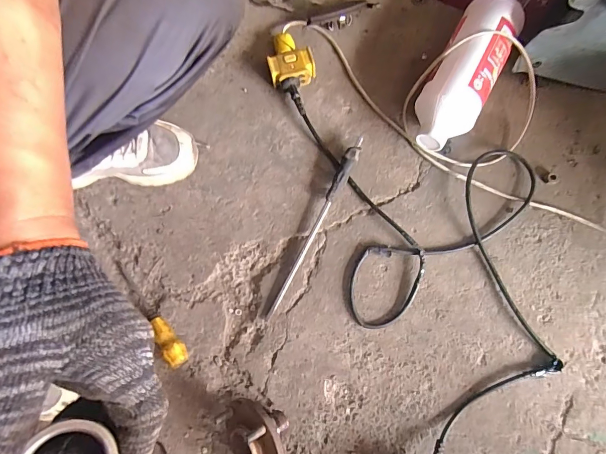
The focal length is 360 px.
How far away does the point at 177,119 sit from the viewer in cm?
64.5

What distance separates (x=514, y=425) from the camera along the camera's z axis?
0.524 m

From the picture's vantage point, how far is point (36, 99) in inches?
8.69

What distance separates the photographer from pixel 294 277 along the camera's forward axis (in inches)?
22.96

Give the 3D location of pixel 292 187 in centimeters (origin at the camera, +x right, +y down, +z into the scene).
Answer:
(-1.7, -6.6, 60.9)

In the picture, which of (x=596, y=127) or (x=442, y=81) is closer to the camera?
(x=442, y=81)

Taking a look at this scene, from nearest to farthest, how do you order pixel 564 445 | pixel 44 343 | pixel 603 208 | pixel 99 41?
pixel 44 343
pixel 99 41
pixel 564 445
pixel 603 208

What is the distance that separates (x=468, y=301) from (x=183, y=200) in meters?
0.488

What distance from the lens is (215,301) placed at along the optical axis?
0.589m

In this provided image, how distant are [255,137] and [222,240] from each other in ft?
0.609

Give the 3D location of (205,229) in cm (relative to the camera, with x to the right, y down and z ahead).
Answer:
(-16.1, 0.3, 60.8)

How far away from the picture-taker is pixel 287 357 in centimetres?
56.3

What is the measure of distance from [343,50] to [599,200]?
0.498 m

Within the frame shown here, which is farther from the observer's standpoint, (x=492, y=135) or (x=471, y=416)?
(x=492, y=135)

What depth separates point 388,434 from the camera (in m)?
0.536

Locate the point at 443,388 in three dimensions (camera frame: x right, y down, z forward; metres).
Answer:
(0.211, 0.242, 0.540)

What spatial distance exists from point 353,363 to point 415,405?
109 mm

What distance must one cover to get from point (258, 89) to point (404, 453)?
0.626m

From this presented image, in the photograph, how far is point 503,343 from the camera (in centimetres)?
54.5

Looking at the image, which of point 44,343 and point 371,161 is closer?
point 44,343

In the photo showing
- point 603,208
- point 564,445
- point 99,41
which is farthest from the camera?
point 603,208

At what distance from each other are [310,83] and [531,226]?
43.6 cm

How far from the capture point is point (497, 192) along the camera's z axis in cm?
58.9
